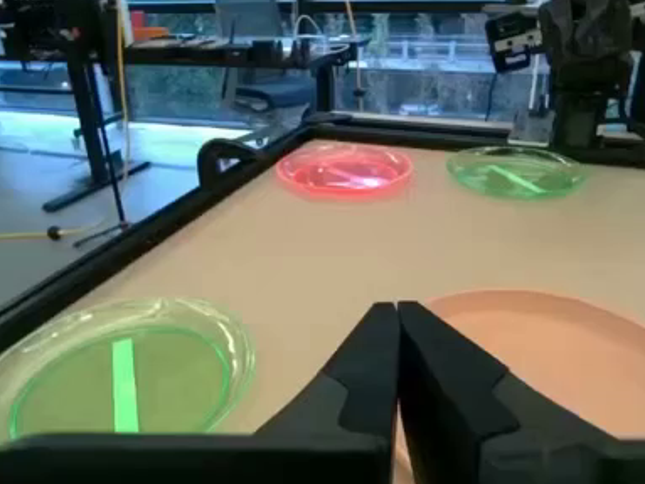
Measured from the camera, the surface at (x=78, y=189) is 301.0 cm away.
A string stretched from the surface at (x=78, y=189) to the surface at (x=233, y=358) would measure 296.9 cm.
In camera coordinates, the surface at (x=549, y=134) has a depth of 69.2 cm.
